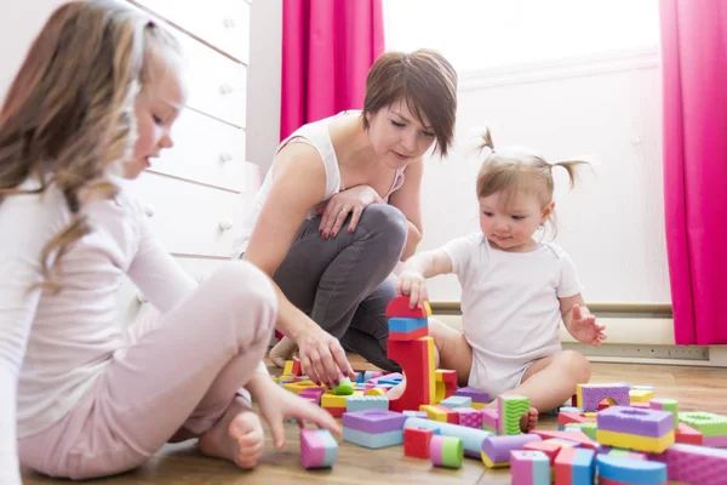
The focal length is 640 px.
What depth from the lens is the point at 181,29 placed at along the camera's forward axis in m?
1.51

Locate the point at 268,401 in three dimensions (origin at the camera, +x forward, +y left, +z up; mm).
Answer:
(877, 131, -219)

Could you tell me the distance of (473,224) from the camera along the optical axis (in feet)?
7.64

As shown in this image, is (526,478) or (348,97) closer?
(526,478)

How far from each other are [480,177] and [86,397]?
2.92ft

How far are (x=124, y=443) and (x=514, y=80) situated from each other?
1.93 meters

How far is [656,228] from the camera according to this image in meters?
2.08

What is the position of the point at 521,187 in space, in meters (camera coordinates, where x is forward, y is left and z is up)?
(1.32, -0.33, 0.11)

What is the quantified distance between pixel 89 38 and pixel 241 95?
3.39 feet

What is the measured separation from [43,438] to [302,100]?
1.93m

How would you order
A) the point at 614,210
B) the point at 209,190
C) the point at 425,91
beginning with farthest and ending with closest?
the point at 614,210
the point at 209,190
the point at 425,91

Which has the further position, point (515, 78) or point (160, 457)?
point (515, 78)

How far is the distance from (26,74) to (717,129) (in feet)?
6.16

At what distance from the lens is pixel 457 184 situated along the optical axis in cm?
236

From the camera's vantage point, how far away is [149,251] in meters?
0.91

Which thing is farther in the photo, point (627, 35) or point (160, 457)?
point (627, 35)

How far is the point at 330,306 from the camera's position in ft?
5.08

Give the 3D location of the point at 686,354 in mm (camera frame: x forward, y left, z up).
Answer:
(2053, -1037, -360)

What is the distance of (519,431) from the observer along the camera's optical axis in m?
0.96

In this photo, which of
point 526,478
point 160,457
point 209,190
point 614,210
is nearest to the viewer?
point 526,478

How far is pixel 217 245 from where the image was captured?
164cm

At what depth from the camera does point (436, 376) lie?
48.9 inches

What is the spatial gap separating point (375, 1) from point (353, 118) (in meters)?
1.03
